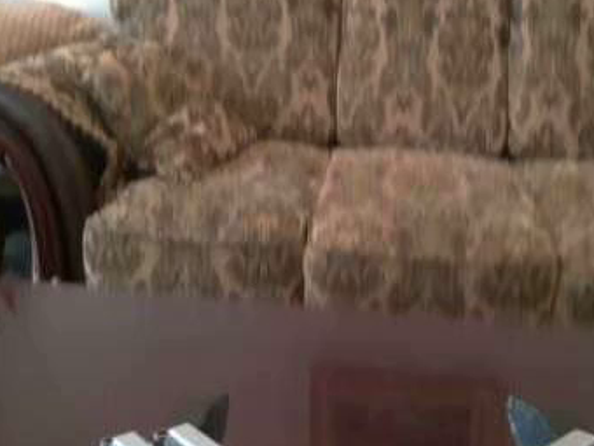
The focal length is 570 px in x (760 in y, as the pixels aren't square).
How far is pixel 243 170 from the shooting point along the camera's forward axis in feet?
5.073

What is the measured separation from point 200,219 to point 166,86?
1.304ft

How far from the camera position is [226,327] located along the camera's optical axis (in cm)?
84.6

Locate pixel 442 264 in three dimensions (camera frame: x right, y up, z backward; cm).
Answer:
(31.8, -6.7, -120.5)

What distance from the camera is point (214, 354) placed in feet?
2.595

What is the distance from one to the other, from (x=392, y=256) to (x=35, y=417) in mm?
754

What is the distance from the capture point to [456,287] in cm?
120.7

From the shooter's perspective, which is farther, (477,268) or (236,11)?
(236,11)

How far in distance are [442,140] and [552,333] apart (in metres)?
0.960

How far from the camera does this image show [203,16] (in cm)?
179.9

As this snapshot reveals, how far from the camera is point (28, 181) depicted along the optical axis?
54.43 inches

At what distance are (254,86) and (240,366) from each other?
1.132 metres

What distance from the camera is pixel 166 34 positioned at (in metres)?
1.823

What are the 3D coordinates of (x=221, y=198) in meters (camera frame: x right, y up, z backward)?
(-0.178, 0.045, -1.378)

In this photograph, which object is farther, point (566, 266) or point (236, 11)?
point (236, 11)

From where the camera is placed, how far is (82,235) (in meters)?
1.407

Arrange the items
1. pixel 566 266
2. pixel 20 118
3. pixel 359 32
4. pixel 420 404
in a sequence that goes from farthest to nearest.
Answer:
pixel 359 32 > pixel 20 118 > pixel 566 266 > pixel 420 404

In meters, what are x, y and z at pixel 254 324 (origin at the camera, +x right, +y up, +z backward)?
(-0.061, -0.112, -0.850)

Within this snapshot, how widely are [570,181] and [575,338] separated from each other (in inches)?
32.74

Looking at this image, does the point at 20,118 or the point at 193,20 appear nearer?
the point at 20,118

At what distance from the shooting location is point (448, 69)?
1.718 m

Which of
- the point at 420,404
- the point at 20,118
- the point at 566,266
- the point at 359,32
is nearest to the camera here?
the point at 420,404

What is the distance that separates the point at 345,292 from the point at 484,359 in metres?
0.501
